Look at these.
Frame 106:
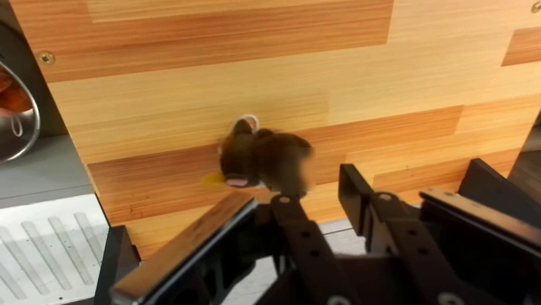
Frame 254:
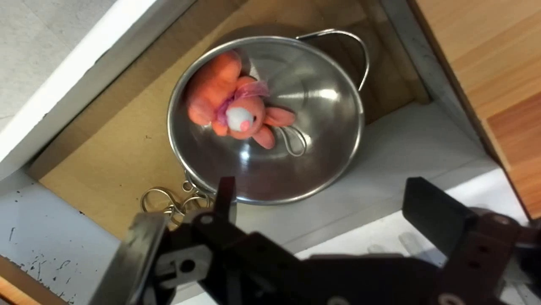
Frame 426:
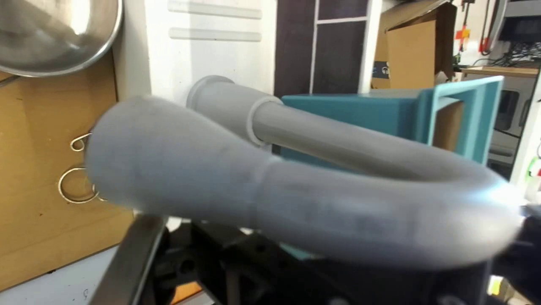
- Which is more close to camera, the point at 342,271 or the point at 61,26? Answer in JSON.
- {"result": "point at 342,271"}
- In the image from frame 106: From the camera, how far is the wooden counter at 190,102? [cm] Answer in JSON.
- {"result_cm": 21.0}
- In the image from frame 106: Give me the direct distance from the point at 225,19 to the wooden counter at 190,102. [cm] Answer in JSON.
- {"result_cm": 5.8}
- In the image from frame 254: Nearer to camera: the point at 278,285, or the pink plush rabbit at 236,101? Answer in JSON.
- {"result": "point at 278,285"}
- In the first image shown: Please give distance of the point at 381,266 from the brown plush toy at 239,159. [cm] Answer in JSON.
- {"result_cm": 12.7}
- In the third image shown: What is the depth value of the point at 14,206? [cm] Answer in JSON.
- {"result_cm": 25.8}
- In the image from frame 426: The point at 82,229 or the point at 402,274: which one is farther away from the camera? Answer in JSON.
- {"result": "point at 82,229"}
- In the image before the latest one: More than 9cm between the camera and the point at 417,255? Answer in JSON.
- {"result": true}
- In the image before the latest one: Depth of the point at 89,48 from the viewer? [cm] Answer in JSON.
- {"result_cm": 15.5}
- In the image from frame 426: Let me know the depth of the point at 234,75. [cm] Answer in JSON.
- {"result_cm": 26.0}
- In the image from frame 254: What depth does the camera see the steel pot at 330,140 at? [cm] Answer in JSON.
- {"result_cm": 21.5}
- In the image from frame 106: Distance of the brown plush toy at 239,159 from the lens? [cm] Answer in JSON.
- {"result_cm": 20.2}
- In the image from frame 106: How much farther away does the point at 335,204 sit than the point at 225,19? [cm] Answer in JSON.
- {"result_cm": 10.8}
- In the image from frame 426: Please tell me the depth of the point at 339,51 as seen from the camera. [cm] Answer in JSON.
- {"result_cm": 23.1}
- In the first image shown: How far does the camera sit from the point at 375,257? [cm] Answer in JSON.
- {"result_cm": 9.3}
